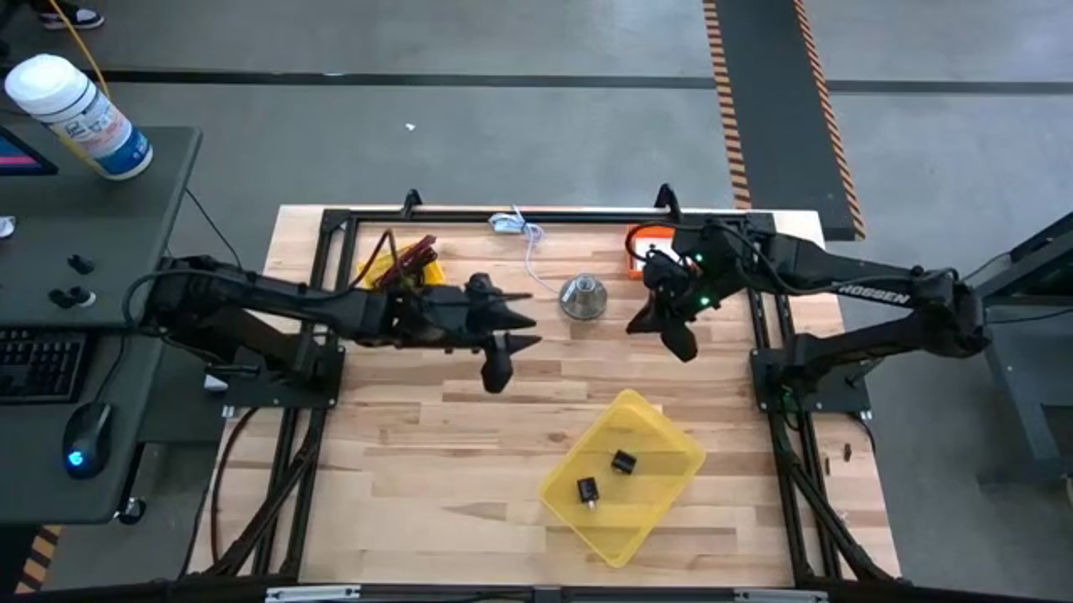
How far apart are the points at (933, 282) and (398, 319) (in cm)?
67.5
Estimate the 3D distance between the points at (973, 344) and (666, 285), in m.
0.389
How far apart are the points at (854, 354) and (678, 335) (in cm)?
31.8
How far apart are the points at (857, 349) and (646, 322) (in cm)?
32.7
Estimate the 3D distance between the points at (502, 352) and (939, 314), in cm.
56.0
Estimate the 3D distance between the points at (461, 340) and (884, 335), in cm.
61.9
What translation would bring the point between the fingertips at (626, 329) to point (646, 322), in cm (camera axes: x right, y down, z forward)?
2.5, -1.2, -3.1
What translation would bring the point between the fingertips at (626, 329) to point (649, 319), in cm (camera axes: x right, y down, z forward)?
2.8, -1.7, -4.5
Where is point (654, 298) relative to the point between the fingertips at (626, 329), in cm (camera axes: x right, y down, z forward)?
3.8, -4.8, -3.4
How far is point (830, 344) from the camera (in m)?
0.867
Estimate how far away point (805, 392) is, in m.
0.943
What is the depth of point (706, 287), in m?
0.750
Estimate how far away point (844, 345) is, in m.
0.841
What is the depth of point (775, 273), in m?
0.681
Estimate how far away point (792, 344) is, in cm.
92.4
